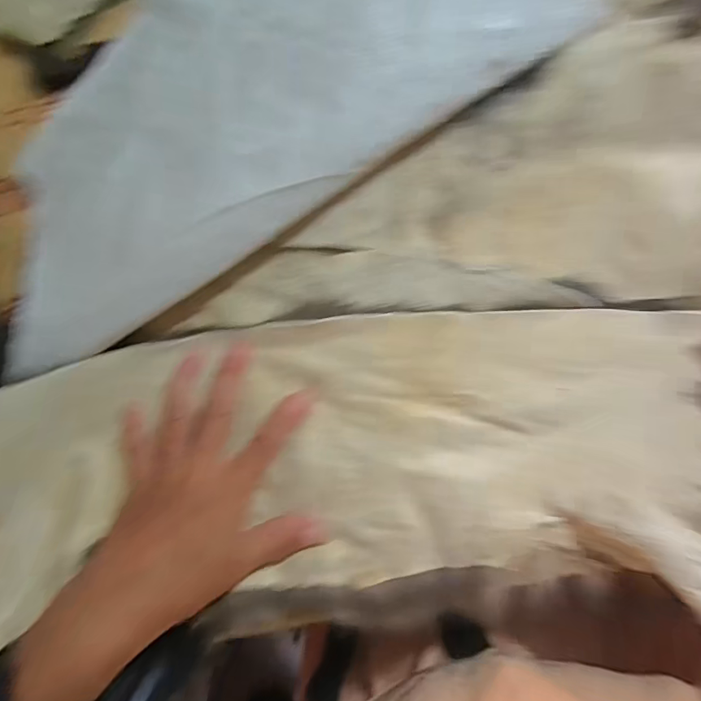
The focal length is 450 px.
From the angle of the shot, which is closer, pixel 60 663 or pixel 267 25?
pixel 60 663

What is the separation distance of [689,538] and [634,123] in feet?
0.749

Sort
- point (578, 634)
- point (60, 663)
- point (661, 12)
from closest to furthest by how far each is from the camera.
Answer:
point (60, 663)
point (661, 12)
point (578, 634)

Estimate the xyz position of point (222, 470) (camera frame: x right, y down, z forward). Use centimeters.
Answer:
(-7.3, 6.8, 27.4)

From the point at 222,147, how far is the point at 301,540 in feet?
0.784

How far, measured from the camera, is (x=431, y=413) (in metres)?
0.273

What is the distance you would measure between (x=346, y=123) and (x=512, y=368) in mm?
172

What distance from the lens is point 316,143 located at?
253mm

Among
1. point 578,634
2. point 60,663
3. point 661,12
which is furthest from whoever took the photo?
point 578,634

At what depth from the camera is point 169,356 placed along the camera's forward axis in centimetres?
30.2

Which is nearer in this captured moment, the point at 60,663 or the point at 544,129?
the point at 60,663

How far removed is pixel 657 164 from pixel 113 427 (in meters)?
0.366

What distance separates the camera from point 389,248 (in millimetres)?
283

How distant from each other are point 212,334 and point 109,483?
0.374 feet

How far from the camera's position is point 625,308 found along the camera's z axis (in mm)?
249

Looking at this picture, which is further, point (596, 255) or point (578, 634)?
point (578, 634)

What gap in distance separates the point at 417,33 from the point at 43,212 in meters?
0.267

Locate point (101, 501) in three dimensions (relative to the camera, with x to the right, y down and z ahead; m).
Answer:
(-0.156, 0.094, 0.307)

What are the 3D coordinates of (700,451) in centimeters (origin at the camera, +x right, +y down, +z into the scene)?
(18.8, 5.3, 23.2)

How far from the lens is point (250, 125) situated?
0.867ft

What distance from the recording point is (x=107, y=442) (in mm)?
306

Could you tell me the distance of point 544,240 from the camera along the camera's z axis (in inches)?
10.25

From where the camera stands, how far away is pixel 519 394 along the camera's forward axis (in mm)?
259
